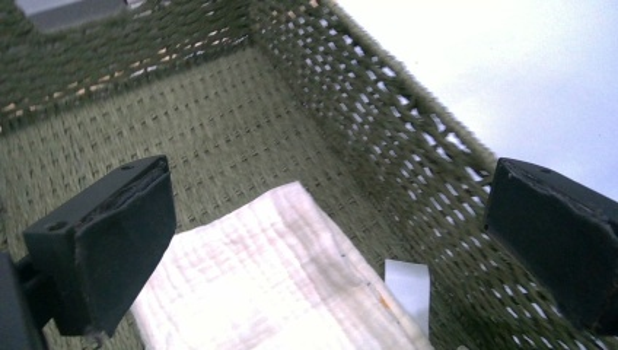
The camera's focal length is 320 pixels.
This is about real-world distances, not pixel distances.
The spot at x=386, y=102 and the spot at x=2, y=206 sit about 292 millimeters from each other.
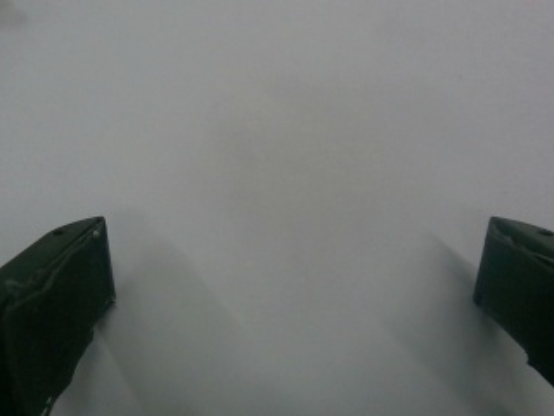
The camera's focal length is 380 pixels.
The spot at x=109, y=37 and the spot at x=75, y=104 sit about 34 millimeters from each other.
